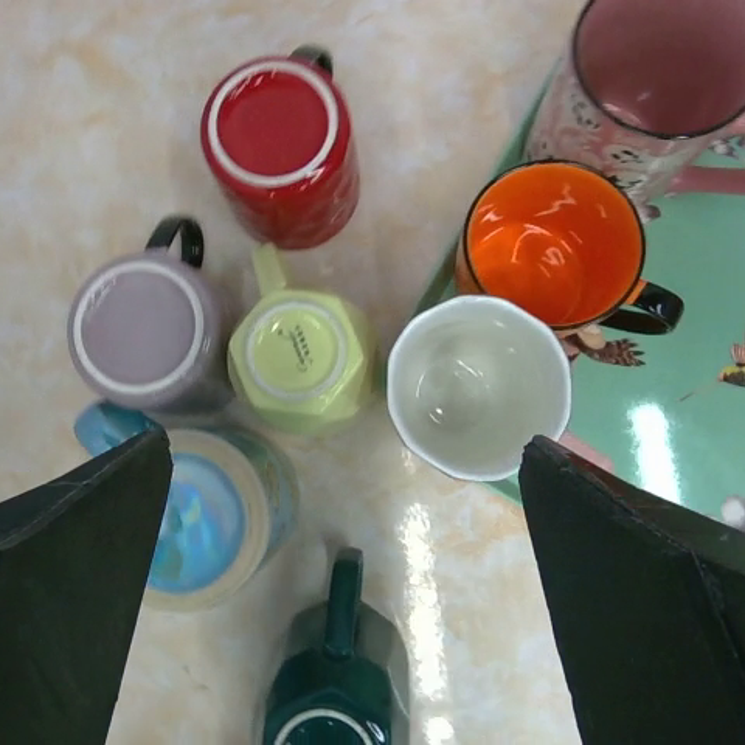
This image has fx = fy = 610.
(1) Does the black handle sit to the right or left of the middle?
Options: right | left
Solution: left
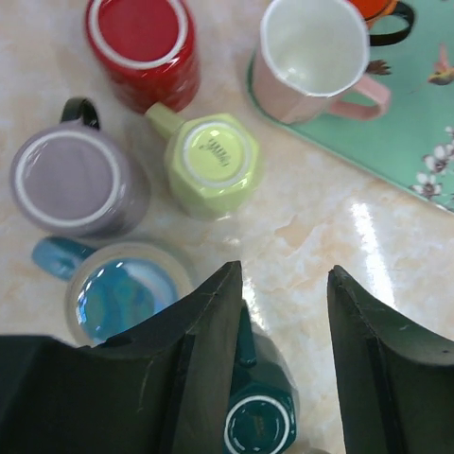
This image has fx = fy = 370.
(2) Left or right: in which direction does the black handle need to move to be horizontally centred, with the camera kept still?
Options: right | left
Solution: right
